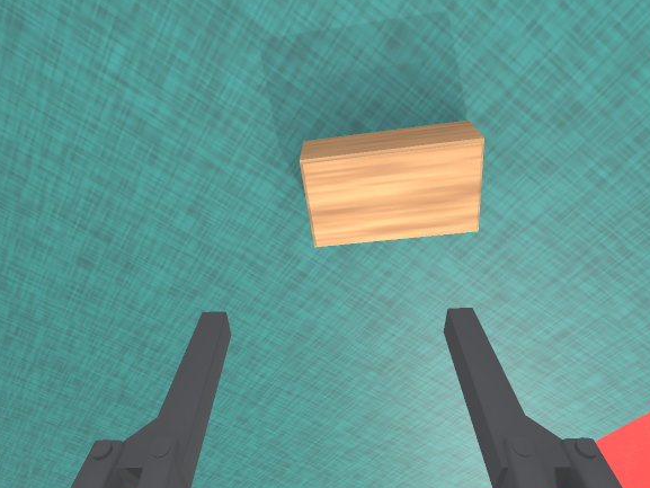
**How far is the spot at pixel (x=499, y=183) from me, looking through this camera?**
21 centimeters.

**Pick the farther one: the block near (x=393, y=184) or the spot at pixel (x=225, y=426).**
The spot at pixel (x=225, y=426).

